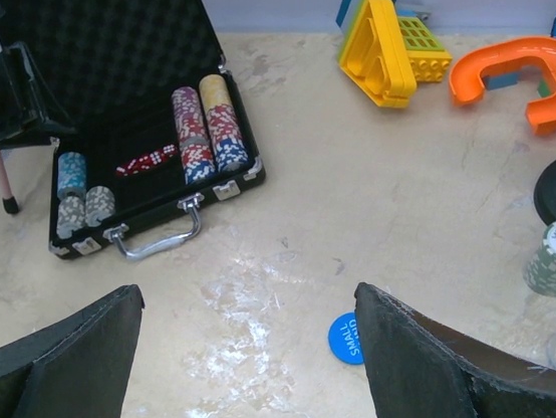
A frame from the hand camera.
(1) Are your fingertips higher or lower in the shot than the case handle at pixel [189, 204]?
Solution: The fingertips are lower in the shot.
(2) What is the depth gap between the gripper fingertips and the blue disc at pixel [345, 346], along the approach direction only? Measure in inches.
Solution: Counting only the direction the gripper points, the blue disc at pixel [345, 346] is ahead of the jaw tips by 5.0 inches.
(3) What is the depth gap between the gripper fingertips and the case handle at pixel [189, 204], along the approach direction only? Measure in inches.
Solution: Counting only the direction the gripper points, the case handle at pixel [189, 204] is ahead of the jaw tips by 12.3 inches.
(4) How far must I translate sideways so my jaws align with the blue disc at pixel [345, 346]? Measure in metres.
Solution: The lateral offset of the blue disc at pixel [345, 346] from the gripper fingertips is 0.094 metres to the right.
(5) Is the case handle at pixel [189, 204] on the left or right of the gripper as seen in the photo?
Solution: Horizontally, the case handle at pixel [189, 204] is offset from the gripper to the left.
